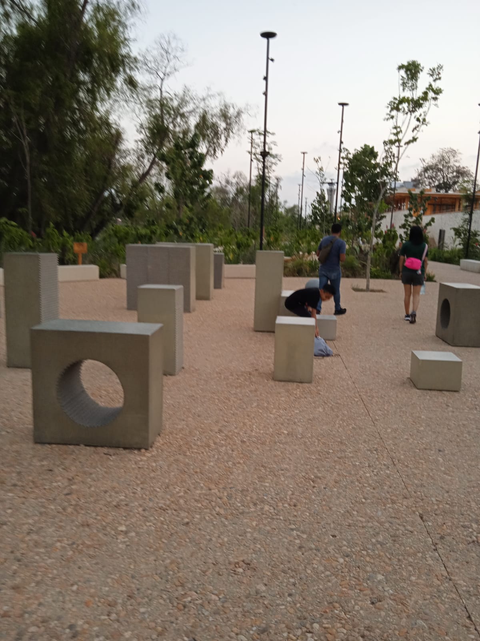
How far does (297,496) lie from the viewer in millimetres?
3748

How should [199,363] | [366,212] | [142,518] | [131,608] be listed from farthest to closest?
1. [366,212]
2. [199,363]
3. [142,518]
4. [131,608]

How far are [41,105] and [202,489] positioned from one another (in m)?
19.9

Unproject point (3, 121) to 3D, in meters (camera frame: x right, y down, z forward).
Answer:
(-8.45, -7.10, 20.61)

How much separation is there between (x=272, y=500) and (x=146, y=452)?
1.17 metres

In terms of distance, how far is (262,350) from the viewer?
8.28 meters

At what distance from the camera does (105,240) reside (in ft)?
71.0

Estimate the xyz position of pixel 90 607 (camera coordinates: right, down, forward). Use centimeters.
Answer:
(-67, 129, 259)

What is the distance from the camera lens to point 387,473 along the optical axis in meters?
4.14

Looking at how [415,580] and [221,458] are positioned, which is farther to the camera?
[221,458]

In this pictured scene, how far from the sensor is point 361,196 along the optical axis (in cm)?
1983

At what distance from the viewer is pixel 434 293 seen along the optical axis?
53.7ft

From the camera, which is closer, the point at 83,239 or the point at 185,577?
the point at 185,577

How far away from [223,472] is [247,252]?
1876 cm

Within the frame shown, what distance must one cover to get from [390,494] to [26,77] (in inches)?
825

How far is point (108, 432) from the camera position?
4426mm

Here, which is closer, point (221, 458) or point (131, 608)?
point (131, 608)

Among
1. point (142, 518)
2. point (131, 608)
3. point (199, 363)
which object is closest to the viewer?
point (131, 608)

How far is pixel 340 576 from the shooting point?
2.90m

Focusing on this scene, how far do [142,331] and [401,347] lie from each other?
5.47 metres

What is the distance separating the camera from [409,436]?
16.1 ft

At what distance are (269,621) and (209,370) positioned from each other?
4.54 meters

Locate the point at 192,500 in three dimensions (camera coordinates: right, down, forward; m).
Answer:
(-0.30, 1.14, 3.65)
